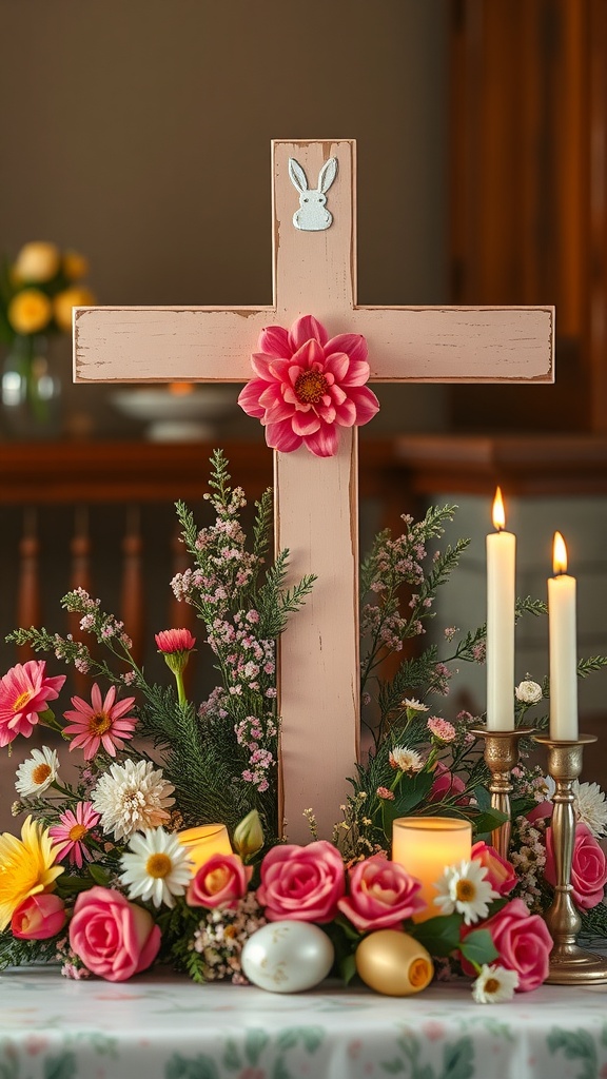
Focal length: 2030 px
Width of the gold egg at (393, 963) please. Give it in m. about 0.05 m
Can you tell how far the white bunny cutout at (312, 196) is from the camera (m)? about 1.48 m
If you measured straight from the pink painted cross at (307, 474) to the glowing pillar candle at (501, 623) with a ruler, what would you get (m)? about 0.20 m
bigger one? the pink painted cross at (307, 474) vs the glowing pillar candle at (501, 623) the pink painted cross
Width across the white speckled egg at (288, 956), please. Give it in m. about 0.06 m
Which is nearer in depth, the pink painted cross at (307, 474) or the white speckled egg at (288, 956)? the white speckled egg
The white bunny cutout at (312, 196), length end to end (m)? about 0.05 m
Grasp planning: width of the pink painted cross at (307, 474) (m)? about 0.34 m
